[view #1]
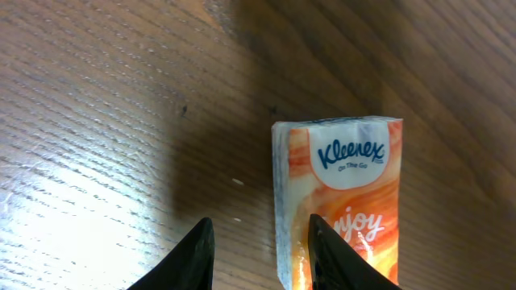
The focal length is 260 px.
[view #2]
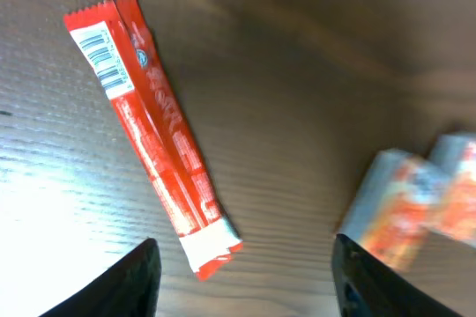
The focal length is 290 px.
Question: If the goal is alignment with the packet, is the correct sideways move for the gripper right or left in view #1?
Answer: Right.

